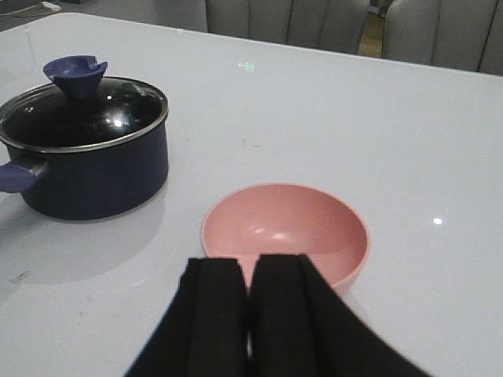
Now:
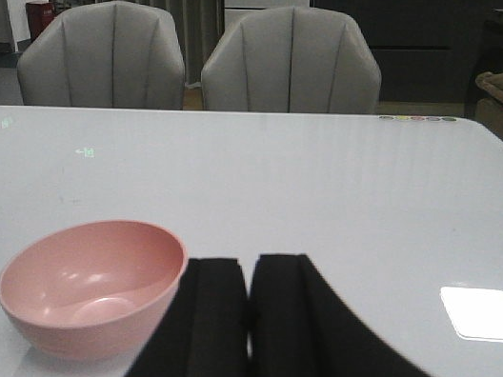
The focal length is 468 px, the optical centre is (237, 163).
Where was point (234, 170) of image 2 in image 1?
[416, 138]
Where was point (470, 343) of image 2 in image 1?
out of view
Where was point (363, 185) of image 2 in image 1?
out of view
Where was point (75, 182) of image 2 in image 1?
[256, 125]
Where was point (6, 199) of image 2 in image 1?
[197, 133]
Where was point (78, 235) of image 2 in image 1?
[265, 193]
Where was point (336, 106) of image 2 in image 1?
out of view
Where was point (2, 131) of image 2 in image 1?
[193, 60]
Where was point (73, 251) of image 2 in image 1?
[259, 206]
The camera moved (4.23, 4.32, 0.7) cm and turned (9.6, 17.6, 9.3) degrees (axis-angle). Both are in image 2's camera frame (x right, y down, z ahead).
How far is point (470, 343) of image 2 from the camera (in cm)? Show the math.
Match in image 1: out of view, so can't triangulate
Depth by eye ≈ 36.0 cm
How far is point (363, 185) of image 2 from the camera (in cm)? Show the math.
Match in image 1: out of view, so can't triangulate
Depth by eye ≈ 61.6 cm
